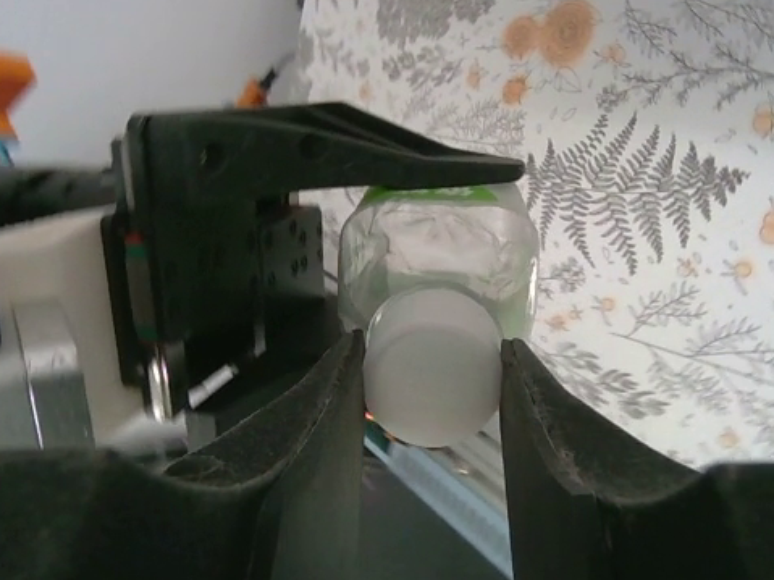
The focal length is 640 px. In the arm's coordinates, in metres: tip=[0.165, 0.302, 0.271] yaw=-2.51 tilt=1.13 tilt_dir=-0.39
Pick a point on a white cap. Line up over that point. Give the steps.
White cap: at (432, 370)
Going straight down, the gripper lands at: (436, 348)
Offset right in the picture ≈ 0.007 m
Offset up in the picture ≈ -0.004 m
Picture right, in the arm's axes = (cos(yaw), sin(yaw)) = (cos(-2.51), sin(-2.51)) = (-0.807, -0.590)
Picture up, in the arm's axes = (-sin(yaw), cos(yaw)) = (0.590, -0.807)
Move = offset right × picture right + offset up × picture up = 0.007 × (-0.807, -0.590) + (-0.004) × (0.590, -0.807) = (-0.008, -0.001) m
Target = tip + move = (0.165, 0.302) + (-0.008, -0.001) = (0.157, 0.301) m
Length of the move = √((-0.008)² + (-0.001)²) = 0.008 m
Lined up before the move (within 0.02 m)? 0.008 < 0.02, so yes
